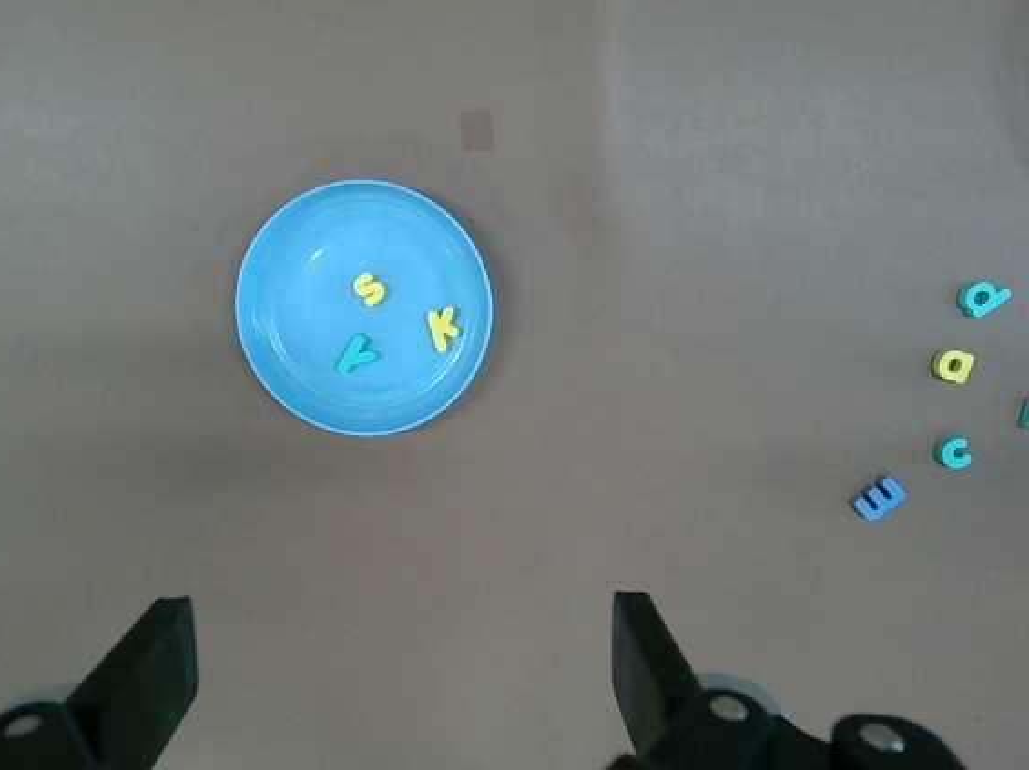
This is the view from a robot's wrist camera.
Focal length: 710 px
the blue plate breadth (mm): 198
